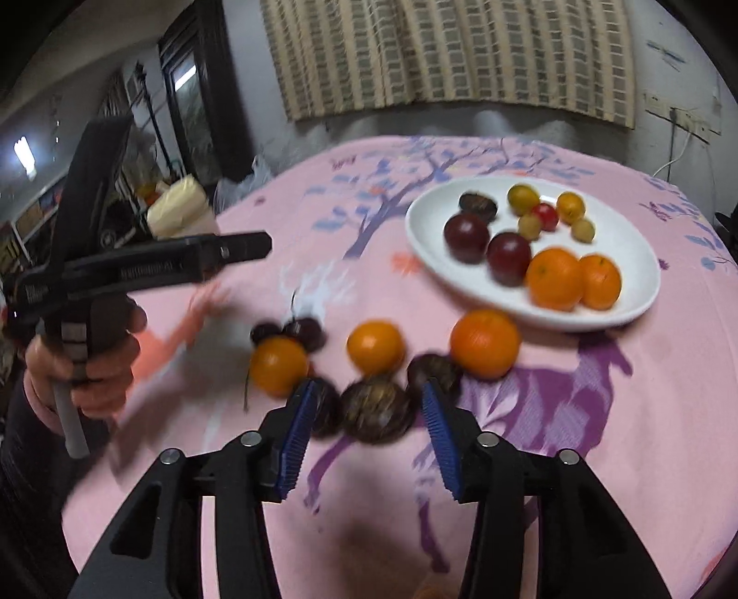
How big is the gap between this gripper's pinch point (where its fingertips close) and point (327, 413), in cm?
3.3

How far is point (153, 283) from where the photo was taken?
10.8 cm

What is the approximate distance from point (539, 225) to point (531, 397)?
183 millimetres

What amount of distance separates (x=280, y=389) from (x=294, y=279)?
0.443 ft

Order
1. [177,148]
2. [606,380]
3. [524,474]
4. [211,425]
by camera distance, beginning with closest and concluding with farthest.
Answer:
[524,474]
[606,380]
[211,425]
[177,148]

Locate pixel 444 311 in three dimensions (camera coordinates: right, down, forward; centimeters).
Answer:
(5.4, -0.2, 20.7)

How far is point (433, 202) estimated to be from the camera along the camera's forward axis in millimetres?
289

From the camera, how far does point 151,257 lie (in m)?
0.104

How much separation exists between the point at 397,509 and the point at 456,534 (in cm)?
3.4

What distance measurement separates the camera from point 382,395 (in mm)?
148

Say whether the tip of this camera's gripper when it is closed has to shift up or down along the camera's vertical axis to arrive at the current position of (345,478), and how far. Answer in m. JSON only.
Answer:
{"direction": "down", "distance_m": 0.054}

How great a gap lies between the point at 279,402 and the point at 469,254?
0.606 ft

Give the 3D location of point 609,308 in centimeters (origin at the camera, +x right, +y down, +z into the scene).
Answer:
(18.4, -0.4, 16.3)

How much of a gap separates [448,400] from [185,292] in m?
0.346

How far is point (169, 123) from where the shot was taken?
4.070 ft

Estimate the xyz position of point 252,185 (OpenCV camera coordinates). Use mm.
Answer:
(-547, -588, 1130)

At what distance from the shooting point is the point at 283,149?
1100 mm

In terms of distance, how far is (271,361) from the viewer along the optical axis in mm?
167

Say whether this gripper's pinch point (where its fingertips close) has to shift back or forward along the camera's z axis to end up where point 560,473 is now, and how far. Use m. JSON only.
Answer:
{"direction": "back", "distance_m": 0.072}

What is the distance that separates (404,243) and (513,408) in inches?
7.52

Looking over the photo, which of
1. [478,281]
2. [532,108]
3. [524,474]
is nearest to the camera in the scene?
[524,474]

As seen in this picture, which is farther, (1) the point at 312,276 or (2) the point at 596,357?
(1) the point at 312,276

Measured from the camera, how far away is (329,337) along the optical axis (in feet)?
0.699

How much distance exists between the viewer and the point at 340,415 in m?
0.150

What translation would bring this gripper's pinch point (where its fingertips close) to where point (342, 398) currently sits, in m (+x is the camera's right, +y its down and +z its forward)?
(-0.017, 0.012, 0.027)

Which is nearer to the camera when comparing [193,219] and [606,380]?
[606,380]

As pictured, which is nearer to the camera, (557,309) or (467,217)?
(557,309)
